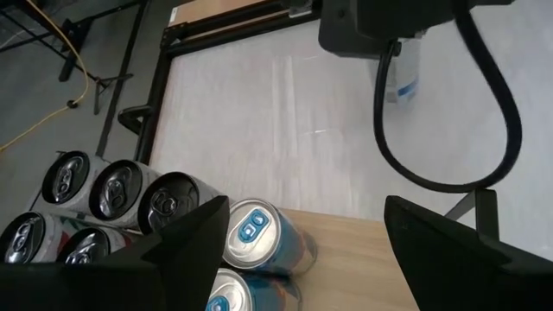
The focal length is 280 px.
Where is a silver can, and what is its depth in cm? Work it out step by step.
Pixel: (72, 174)
Opposite edges: (62, 208), (83, 152)
Size in the image = √((83 − 62)² + (208 − 152)²) = 60 px
Actual size ≈ 5.3 cm
Depth = focal length × actual size / size in the image = 280 × 5.3 / 60 = 24.7 cm
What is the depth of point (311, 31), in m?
0.512
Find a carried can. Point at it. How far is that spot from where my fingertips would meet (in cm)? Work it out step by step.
Where the fingertips would meet: pixel (305, 207), depth ≈ 11.0 cm
Carried can: pixel (177, 193), depth ≈ 21.2 cm
Ahead = object depth − fingertip depth = 21.2 − 11.0 = 10.2 cm
Right of the fingertips ≈ -8.7 cm
Down from the fingertips ≈ 0.8 cm
Total distance = √(ahead² + right² + down²) = √(10.2² + (-8.7)² + 0.8²) = 13.4 cm
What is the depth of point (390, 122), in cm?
39.5
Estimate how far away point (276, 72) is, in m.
0.498
